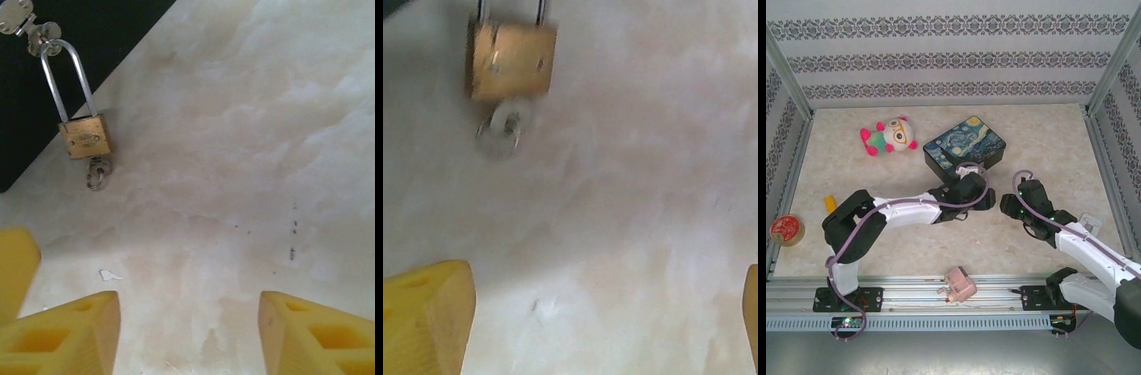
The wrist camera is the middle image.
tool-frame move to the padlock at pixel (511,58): 0.03 meters to the left / 0.03 meters up / 0.07 meters forward
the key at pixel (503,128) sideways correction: 0.04 meters to the left
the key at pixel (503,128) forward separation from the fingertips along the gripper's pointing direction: 0.07 meters
